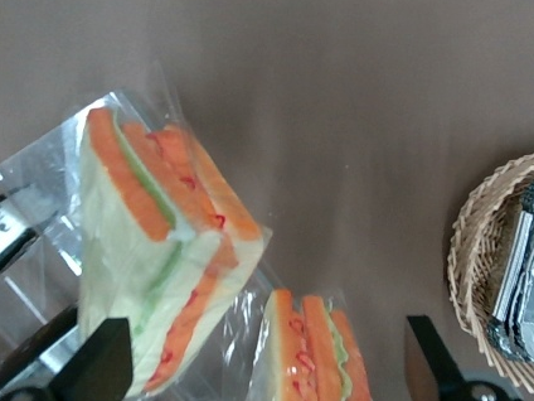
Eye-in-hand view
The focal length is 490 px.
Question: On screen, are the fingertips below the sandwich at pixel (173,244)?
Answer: yes

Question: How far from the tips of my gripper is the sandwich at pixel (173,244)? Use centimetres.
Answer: 4.1

